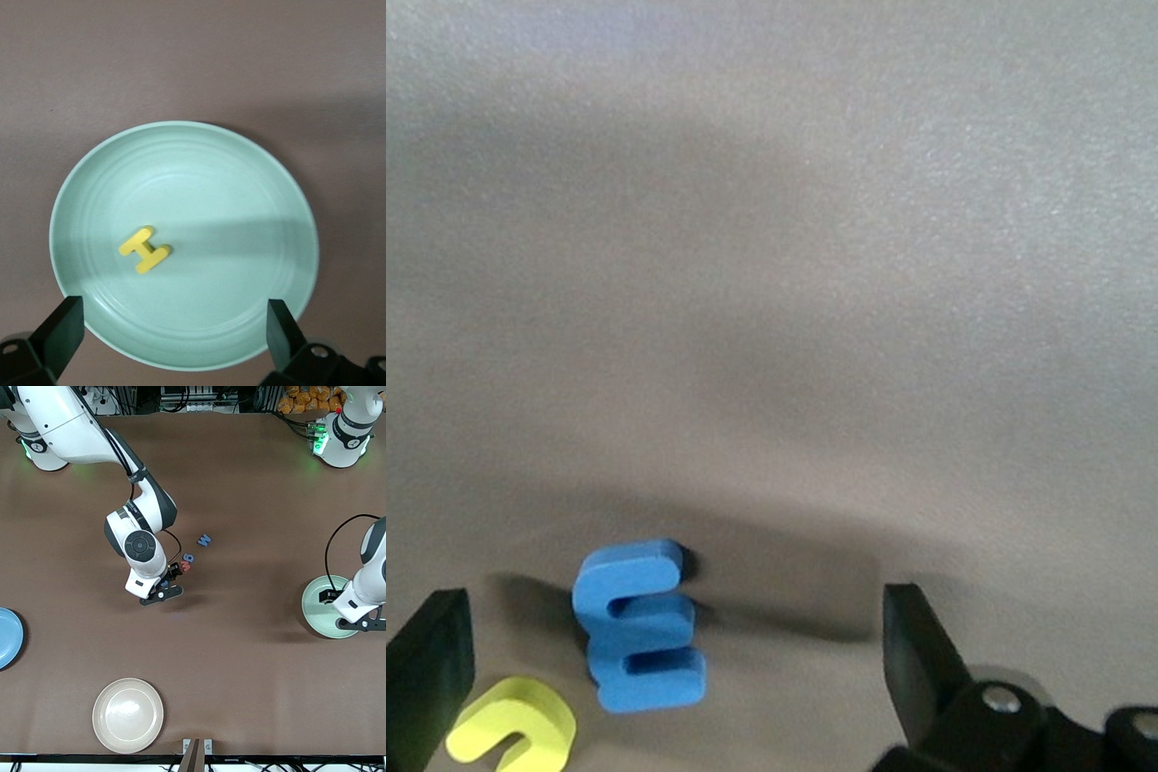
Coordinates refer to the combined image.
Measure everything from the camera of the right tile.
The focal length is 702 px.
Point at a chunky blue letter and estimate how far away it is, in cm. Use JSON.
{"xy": [635, 627], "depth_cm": 14.7}
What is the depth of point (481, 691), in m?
0.162
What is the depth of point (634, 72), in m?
0.131
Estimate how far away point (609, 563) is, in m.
0.145
